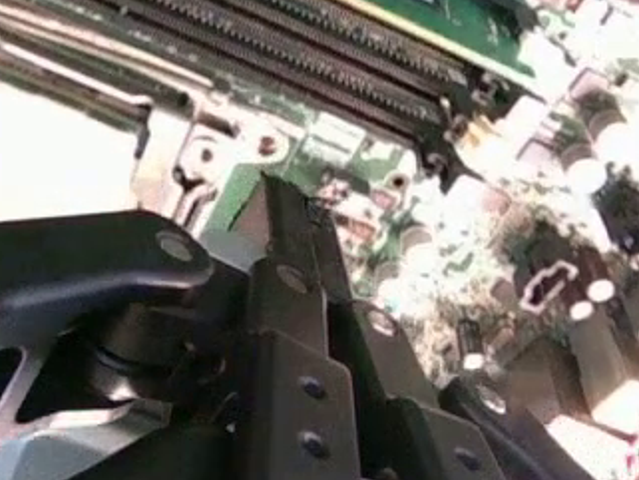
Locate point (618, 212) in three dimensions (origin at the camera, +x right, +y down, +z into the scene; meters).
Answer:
(0.067, -0.006, 0.189)

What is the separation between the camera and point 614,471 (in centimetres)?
20.5

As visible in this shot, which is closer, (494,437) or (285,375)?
(285,375)

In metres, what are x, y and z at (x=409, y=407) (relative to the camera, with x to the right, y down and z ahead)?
(0.011, 0.021, 0.100)

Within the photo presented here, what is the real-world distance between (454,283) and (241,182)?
6.2 centimetres

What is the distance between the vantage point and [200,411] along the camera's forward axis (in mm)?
102

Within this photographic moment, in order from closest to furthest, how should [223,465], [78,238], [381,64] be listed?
[223,465] → [78,238] → [381,64]

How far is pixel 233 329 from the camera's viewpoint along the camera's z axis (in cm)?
10.9

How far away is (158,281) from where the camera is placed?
10.2 cm

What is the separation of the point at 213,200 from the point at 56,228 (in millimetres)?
91

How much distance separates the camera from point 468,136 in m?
0.166

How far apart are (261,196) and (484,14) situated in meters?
0.054

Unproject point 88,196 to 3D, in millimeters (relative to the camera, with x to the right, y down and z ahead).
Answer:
(-56, -11, 186)

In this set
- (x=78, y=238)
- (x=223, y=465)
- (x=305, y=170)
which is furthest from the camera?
(x=305, y=170)

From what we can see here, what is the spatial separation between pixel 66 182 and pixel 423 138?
83 millimetres

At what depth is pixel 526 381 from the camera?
0.216 meters

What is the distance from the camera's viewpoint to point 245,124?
18.1 centimetres

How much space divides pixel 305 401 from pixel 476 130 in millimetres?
93

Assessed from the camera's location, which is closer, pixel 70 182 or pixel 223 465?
pixel 223 465

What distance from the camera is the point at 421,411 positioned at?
0.099 m

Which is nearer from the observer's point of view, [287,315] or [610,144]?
[287,315]

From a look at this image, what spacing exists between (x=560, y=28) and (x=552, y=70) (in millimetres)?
18

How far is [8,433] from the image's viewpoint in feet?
0.307
